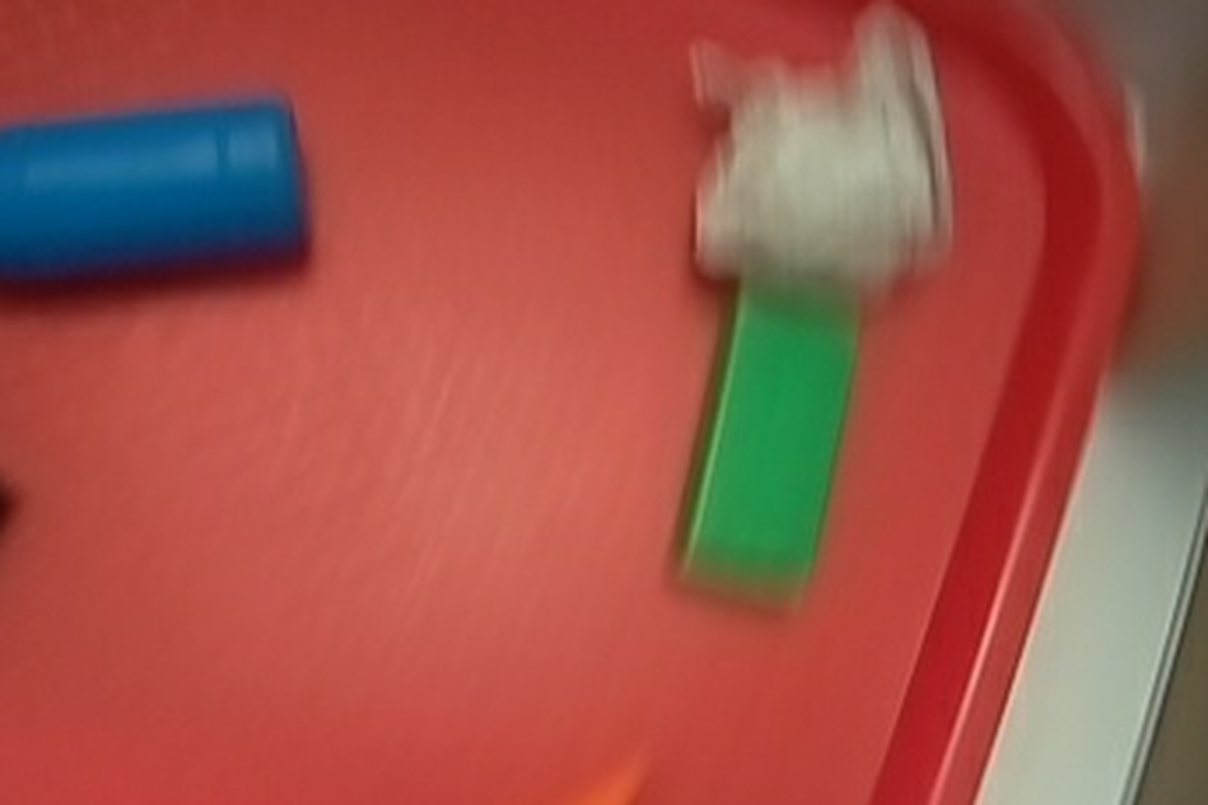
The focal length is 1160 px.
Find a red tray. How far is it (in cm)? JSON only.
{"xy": [320, 603], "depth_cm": 26.5}
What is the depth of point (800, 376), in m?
0.266
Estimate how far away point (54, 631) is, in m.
0.259
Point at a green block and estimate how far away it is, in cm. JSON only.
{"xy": [789, 348], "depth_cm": 26.6}
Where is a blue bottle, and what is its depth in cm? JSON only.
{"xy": [152, 190], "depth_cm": 24.5}
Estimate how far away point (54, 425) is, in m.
0.263
